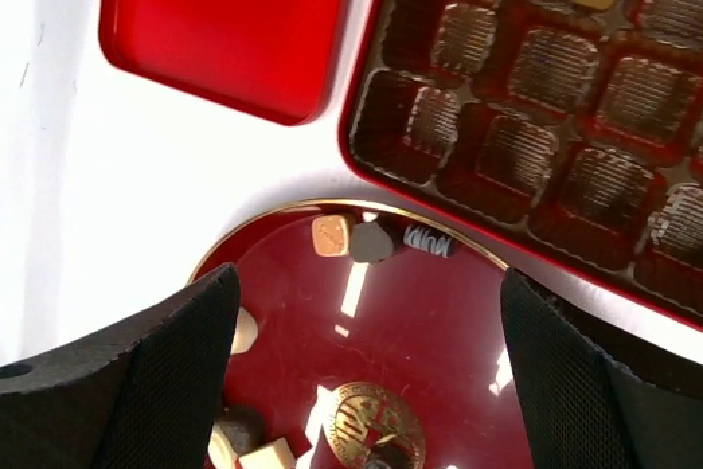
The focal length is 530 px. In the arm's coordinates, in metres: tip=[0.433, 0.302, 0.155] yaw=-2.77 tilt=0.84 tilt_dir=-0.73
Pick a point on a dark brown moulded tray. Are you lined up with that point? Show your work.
Dark brown moulded tray: at (625, 140)
Going straight down, the gripper lands at: (491, 216)
Offset right in the image ≈ 0.059 m
Offset up in the image ≈ 0.038 m
Image right, in the arm's axes = (cos(yaw), sin(yaw)) = (cos(-2.77), sin(-2.77)) = (-0.932, -0.363)
Image up, in the arm's axes = (-sin(yaw), cos(yaw)) = (0.363, -0.932)
Move = offset right × image right + offset up × image up = 0.059 × (-0.932, -0.363) + 0.038 × (0.363, -0.932) = (-0.041, -0.057) m
New position = tip + move = (0.433, 0.302) + (-0.041, -0.057) = (0.392, 0.245) m
Length of the move = √((-0.041)² + (-0.057)²) = 0.070 m
Lined up (within 0.02 m)? 0.070 ≥ 0.02, so no
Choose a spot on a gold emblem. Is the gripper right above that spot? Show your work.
Gold emblem: at (368, 415)
Going straight down, the gripper lands at: (491, 216)
Offset right in the image ≈ -0.072 m
Offset up in the image ≈ -0.131 m
Image right, in the arm's axes = (cos(yaw), sin(yaw)) = (cos(-2.77), sin(-2.77)) = (-0.932, -0.363)
Image up, in the arm's axes = (-sin(yaw), cos(yaw)) = (0.363, -0.932)
Move = offset right × image right + offset up × image up = -0.072 × (-0.932, -0.363) + (-0.131) × (0.363, -0.932) = (0.020, 0.148) m
New position = tip + move = (0.433, 0.302) + (0.020, 0.148) = (0.453, 0.450) m
Length of the move = √(0.020² + 0.148²) = 0.149 m
Lined up (within 0.02 m)? 0.149 ≥ 0.02, so no
